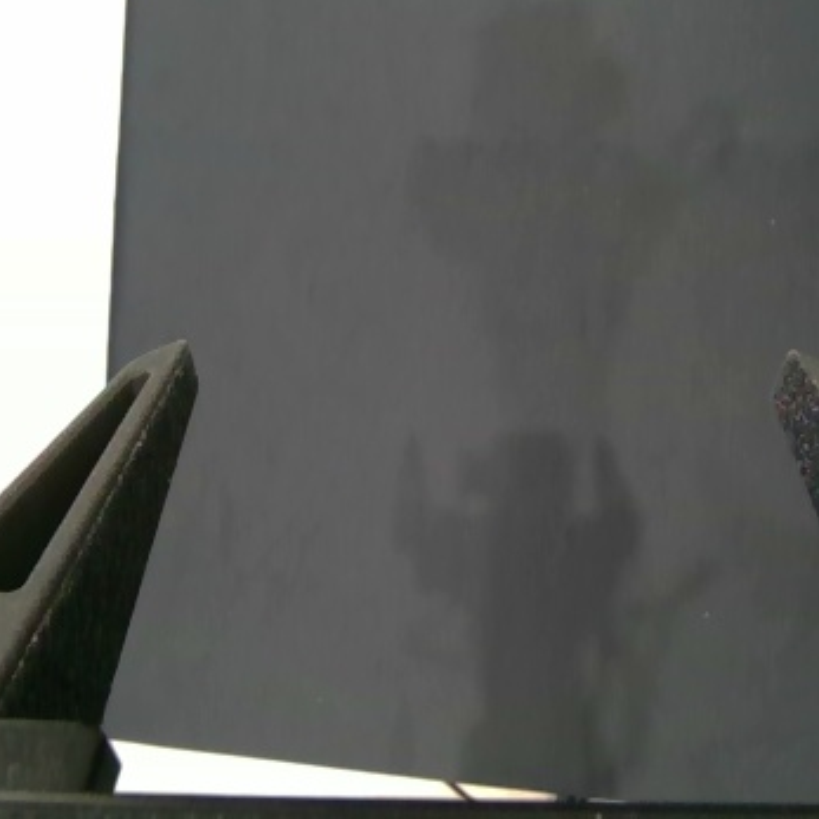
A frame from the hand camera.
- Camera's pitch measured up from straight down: 10 deg
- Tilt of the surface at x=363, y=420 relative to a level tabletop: 0 deg
